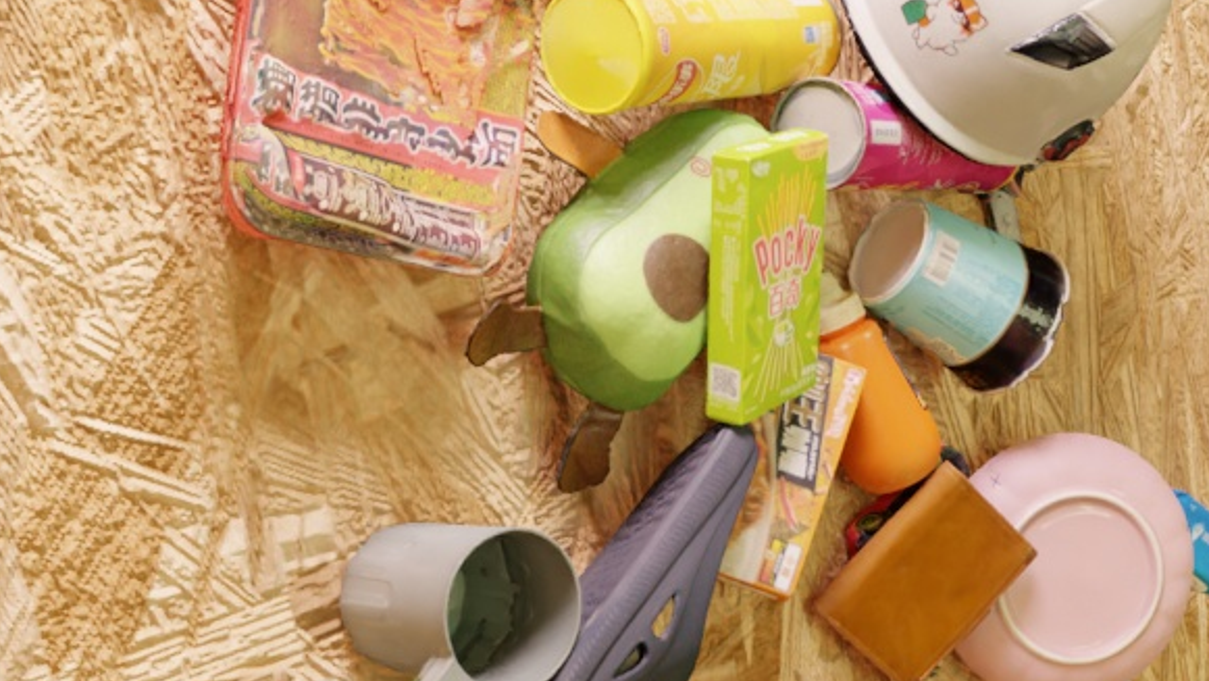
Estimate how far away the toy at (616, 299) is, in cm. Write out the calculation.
Edge pixels: (753, 118), (561, 489)
Actual size across the view ≈ 23.8 cm
Size in pixels = sqrt((753 - 561)^2 + (489 - 118)^2) = 418 px
Focal length ≈ 1910 px
Distance = focal length * actual size / size in pixels = 1910 * 23.8 / 418 = 108.8 cm
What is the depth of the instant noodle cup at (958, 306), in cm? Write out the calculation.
Edge pixels: (853, 251), (1055, 341)
Actual size across the view ≈ 14.7 cm
Size in pixels = sqrt((1055 - 853)^2 + (341 - 251)^2) = 221 px
Distance = focal length * actual size / size in pixels = 1910 * 14.7 / 221 = 127.0 cm
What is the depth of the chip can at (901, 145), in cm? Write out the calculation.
Edge pixels: (798, 82), (992, 191)
Actual size across the view ≈ 14.2 cm
Size in pixels = sqrt((992 - 798)^2 + (191 - 82)^2) = 223 px
Distance = focal length * actual size / size in pixels = 1910 * 14.2 / 223 = 121.6 cm
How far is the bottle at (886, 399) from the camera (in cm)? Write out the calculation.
Edge pixels: (838, 276), (875, 498)
Actual size across the view ≈ 14.6 cm
Size in pixels = sqrt((875 - 838)^2 + (498 - 276)^2) = 225 px
Distance = focal length * actual size / size in pixels = 1910 * 14.6 / 225 = 123.9 cm
